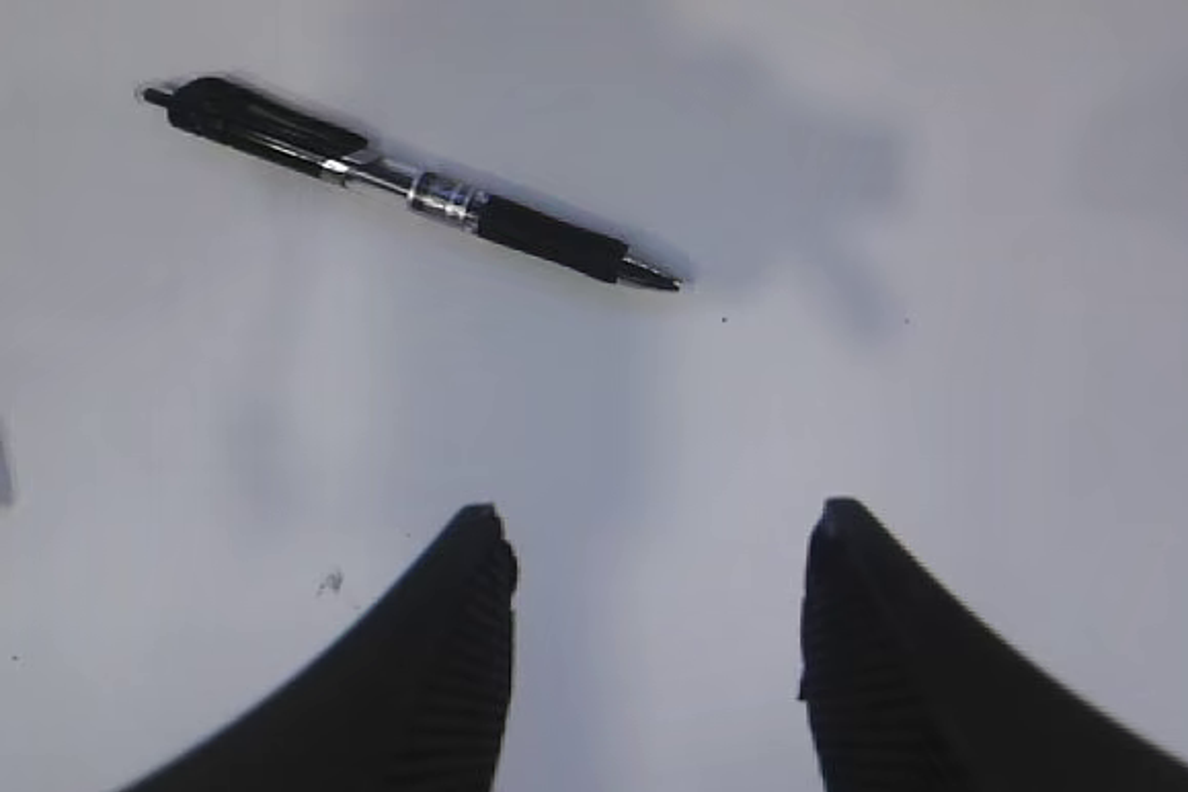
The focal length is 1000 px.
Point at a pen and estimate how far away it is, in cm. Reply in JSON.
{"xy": [220, 111], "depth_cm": 26.1}
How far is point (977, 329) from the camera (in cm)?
26.1
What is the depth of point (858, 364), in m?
0.263
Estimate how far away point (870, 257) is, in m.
0.261
